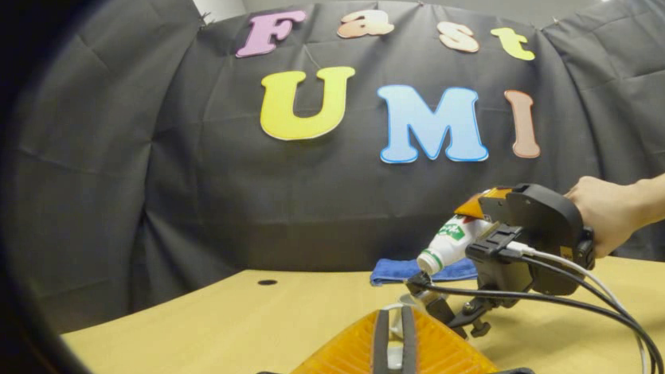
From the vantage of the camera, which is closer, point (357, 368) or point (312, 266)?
point (357, 368)

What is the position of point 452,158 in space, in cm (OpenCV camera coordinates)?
(39.4, -11.1, 77.1)

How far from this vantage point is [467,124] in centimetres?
77.7

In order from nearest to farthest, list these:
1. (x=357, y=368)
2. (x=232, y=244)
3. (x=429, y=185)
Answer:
(x=357, y=368), (x=429, y=185), (x=232, y=244)

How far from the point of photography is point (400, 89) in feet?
2.729

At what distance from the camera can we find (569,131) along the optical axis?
0.679 metres

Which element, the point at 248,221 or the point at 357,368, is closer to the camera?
the point at 357,368

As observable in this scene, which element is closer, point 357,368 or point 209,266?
point 357,368

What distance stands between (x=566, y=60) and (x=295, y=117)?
4.319 ft

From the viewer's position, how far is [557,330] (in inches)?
8.29

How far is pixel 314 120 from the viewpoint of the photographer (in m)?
0.859

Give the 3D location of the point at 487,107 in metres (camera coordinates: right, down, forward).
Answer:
(0.554, -0.352, 0.776)

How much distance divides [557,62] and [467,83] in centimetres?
57.5

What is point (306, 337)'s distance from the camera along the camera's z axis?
0.359 meters

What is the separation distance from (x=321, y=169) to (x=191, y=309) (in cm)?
60.9

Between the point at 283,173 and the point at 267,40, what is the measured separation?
73.2 centimetres

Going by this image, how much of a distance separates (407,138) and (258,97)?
59.0 cm

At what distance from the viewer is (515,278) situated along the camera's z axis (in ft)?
0.578

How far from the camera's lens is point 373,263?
0.803 meters

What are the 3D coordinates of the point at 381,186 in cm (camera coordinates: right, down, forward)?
(15.6, -0.2, 79.7)

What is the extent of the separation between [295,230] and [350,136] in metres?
0.397

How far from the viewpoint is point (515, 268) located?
175 millimetres

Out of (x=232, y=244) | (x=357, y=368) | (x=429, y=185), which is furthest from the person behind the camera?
(x=232, y=244)
